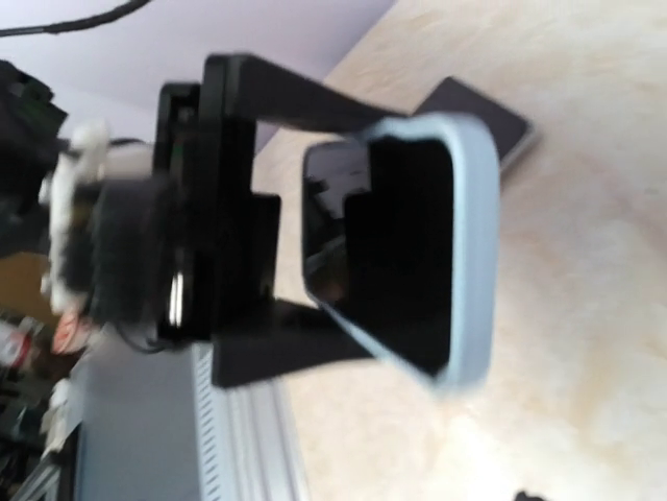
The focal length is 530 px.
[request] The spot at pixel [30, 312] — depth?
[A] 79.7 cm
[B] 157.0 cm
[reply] B
